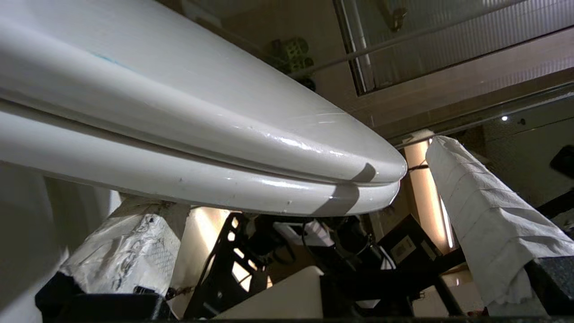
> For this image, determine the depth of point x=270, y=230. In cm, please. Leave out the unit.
63.1
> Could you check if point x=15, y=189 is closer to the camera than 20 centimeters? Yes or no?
no
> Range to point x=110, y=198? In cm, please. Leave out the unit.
43.0
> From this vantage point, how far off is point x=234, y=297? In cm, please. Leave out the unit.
56.0
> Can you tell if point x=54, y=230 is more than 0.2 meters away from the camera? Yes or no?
yes
